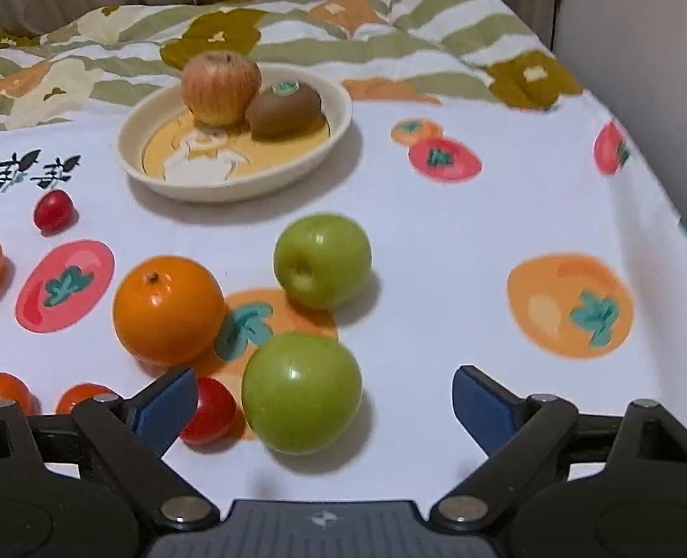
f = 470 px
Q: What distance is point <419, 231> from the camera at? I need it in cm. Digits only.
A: 31.3
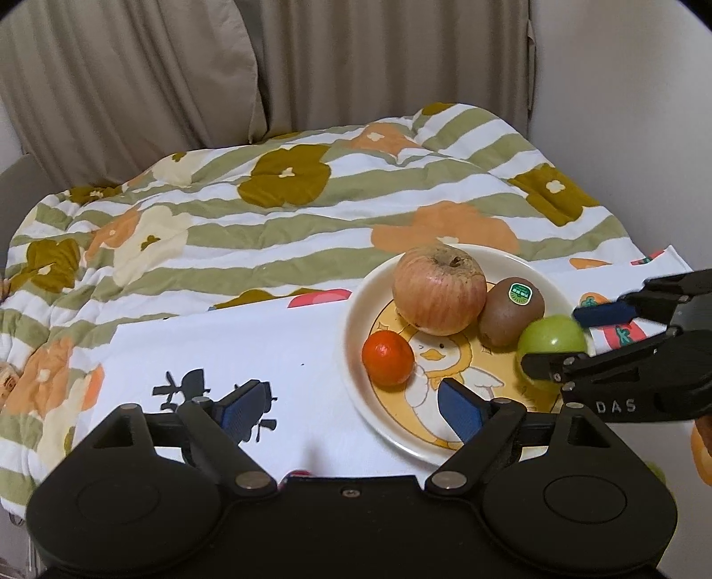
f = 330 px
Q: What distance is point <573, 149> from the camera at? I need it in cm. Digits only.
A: 86.5
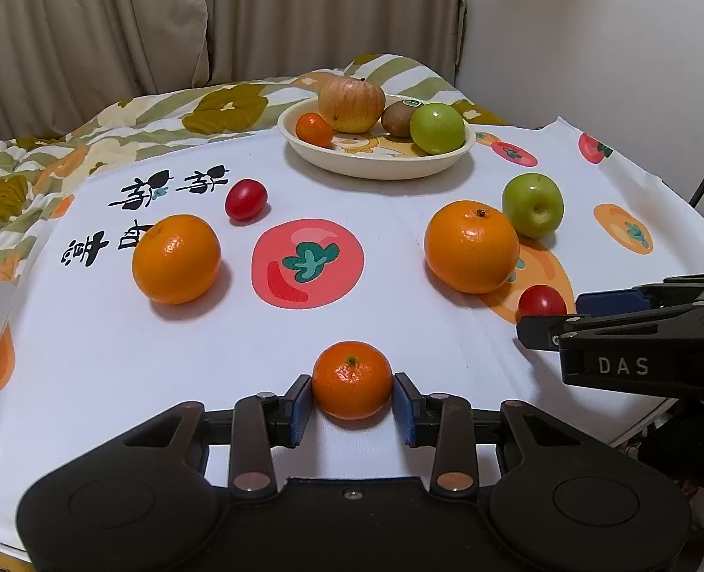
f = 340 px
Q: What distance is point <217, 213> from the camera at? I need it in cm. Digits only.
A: 26.1
